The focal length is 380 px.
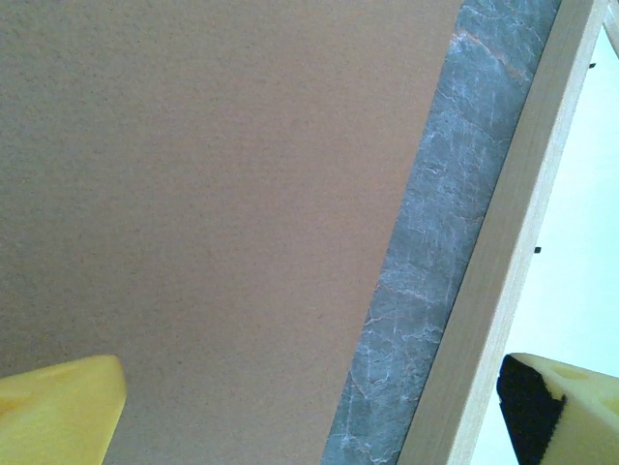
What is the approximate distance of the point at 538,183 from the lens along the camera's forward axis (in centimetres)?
21.6

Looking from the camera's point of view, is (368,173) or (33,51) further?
(368,173)

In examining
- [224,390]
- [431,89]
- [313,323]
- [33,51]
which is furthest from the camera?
[431,89]

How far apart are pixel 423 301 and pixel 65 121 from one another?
17.3 centimetres

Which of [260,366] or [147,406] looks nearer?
[147,406]

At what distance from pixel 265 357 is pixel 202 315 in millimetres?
31

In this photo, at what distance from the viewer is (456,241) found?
216mm

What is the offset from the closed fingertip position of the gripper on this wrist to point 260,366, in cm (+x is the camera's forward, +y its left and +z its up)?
(4.9, 1.8, -1.5)

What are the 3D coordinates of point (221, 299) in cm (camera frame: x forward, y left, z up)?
(13.4, 3.0, -2.3)

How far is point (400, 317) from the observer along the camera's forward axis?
0.190 metres

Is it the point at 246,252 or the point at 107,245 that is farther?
the point at 246,252

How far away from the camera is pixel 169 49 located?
12.6 cm

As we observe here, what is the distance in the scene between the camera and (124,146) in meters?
0.118

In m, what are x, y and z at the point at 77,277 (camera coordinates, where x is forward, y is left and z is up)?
(0.110, 0.066, -0.013)

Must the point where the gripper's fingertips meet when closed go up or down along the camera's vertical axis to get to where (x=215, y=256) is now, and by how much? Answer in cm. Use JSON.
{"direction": "up", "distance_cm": 2.7}

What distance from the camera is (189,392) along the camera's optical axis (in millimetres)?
127

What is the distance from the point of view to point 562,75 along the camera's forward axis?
0.246m

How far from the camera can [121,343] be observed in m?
0.116

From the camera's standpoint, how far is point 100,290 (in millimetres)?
113

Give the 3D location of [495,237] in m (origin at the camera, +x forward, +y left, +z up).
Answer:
(0.221, -0.111, -0.003)

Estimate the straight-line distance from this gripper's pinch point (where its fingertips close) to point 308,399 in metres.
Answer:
0.069

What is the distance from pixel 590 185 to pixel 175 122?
0.331 m

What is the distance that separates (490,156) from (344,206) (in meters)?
0.126

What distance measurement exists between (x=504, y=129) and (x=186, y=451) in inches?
9.83

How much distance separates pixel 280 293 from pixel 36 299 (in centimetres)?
7.8

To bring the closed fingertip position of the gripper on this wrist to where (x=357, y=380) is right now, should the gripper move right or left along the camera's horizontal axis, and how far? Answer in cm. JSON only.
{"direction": "right", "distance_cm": 2.3}

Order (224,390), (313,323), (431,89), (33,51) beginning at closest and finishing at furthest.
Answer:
(33,51)
(224,390)
(313,323)
(431,89)
